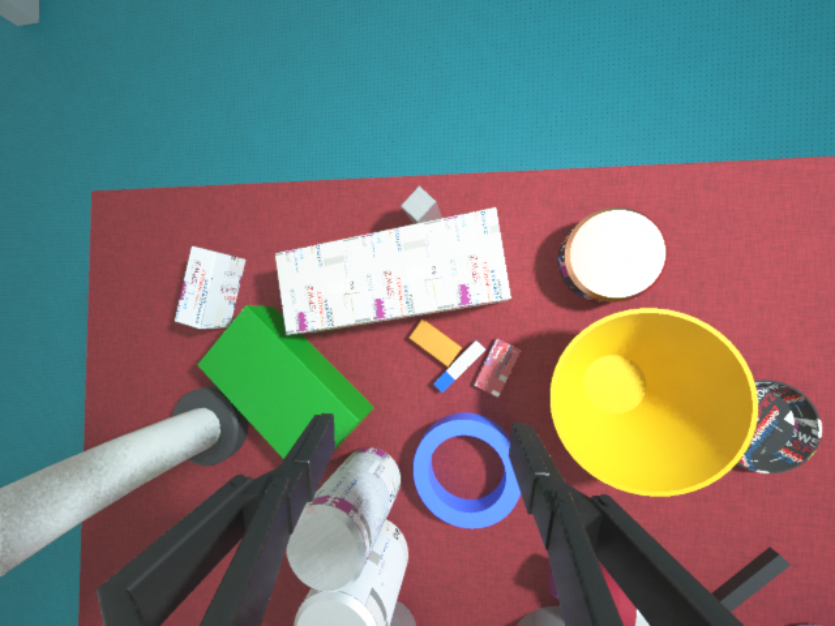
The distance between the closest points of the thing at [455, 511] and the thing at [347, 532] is 2.0 centimetres.
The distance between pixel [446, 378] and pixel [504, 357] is 6.2 centimetres.
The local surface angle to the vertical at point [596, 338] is 31 degrees.
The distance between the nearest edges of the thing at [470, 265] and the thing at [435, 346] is 0.5 centimetres.
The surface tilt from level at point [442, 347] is 1 degree.
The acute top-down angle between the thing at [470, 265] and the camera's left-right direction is 9 degrees.
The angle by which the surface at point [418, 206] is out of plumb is 89 degrees.
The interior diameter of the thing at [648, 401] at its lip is 13.7 centimetres.
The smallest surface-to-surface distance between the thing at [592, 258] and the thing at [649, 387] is 2.3 centimetres.
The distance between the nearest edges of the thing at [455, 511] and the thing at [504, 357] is 2.5 centimetres.
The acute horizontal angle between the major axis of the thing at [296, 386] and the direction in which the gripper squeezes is 40 degrees.
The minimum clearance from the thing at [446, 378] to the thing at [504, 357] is 0.5 centimetres.
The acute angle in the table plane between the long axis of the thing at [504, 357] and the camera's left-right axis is 65 degrees.
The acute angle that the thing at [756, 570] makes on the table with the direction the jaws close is 49 degrees.
